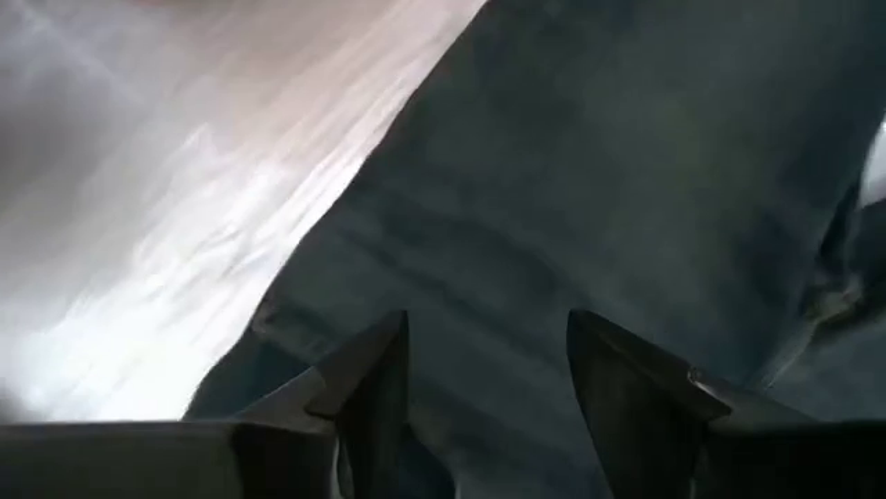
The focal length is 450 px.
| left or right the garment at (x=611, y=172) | Right |
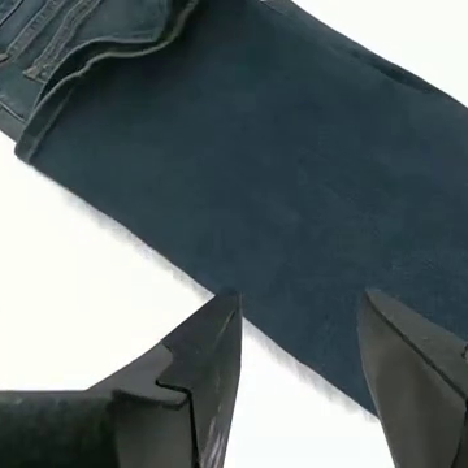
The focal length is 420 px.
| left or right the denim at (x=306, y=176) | Right |
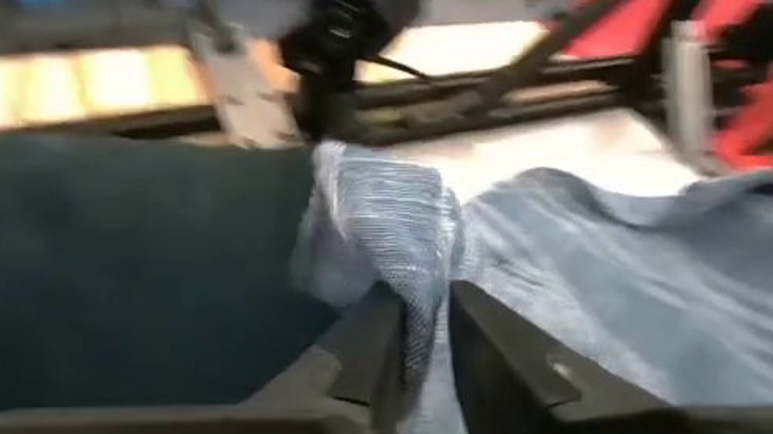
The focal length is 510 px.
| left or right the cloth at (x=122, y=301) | Left |
